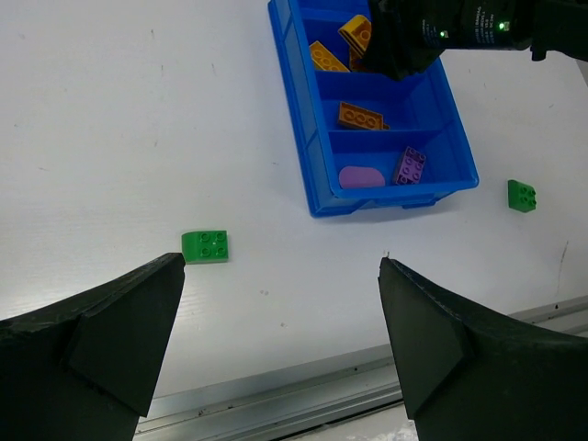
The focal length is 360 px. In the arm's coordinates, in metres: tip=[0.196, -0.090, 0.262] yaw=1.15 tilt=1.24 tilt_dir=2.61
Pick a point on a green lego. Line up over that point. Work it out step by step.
Green lego: pixel (203, 247)
Where the gripper would land: (216, 316)
Error right in the picture ≈ -0.021 m
Error up in the picture ≈ 0.067 m
Picture right, in the arm's axes = (cos(yaw), sin(yaw)) = (cos(1.15), sin(1.15)) = (0.408, 0.913)
Picture up, in the arm's axes = (-sin(yaw), cos(yaw)) = (-0.913, 0.408)
Move = error right · picture right + error up · picture up = -0.021 · (0.408, 0.913) + 0.067 · (-0.913, 0.408) = (-0.070, 0.008) m
New position = tip + move = (0.196, -0.090) + (-0.070, 0.008) = (0.126, -0.082) m
Distance to move = √((-0.070)² + 0.008²) = 0.070 m
Already lined up (within 0.02 m)? 0.070 ≥ 0.02, so no
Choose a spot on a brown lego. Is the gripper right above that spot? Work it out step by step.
Brown lego: pixel (354, 117)
Where the gripper would land: (216, 316)
Error right in the picture ≈ 0.154 m
Error up in the picture ≈ 0.256 m
Picture right, in the arm's axes = (cos(yaw), sin(yaw)) = (cos(1.15), sin(1.15)) = (0.408, 0.913)
Picture up, in the arm's axes = (-sin(yaw), cos(yaw)) = (-0.913, 0.408)
Move = error right · picture right + error up · picture up = 0.154 · (0.408, 0.913) + 0.256 · (-0.913, 0.408) = (-0.171, 0.245) m
New position = tip + move = (0.196, -0.090) + (-0.171, 0.245) = (0.025, 0.155) m
Distance to move = √((-0.171)² + 0.245²) = 0.299 m
Lined up (within 0.02 m)? 0.299 ≥ 0.02, so no
